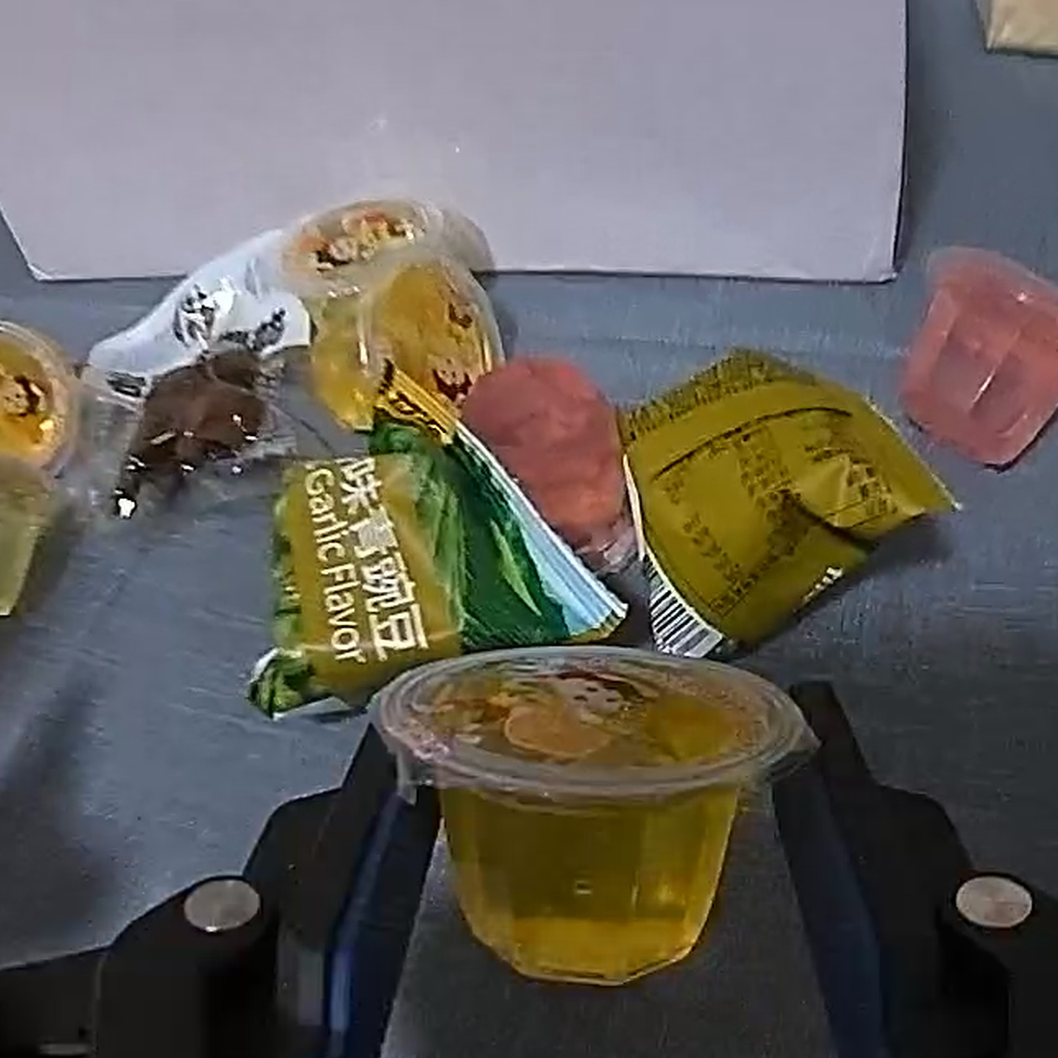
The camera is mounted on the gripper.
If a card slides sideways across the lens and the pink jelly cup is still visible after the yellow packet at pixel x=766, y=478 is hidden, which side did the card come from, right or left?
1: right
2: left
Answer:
2: left
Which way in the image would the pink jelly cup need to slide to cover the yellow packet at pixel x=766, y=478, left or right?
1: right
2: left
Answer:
2: left
